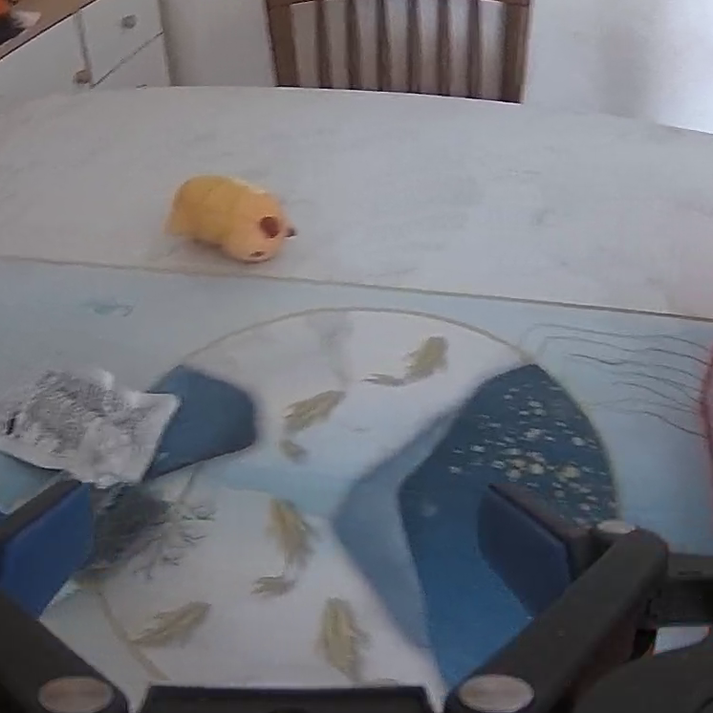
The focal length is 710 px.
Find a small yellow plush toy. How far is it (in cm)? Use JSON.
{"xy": [226, 212], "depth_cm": 43.3}
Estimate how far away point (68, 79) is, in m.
1.010
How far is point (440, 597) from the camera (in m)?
0.269
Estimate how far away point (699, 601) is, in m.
0.074
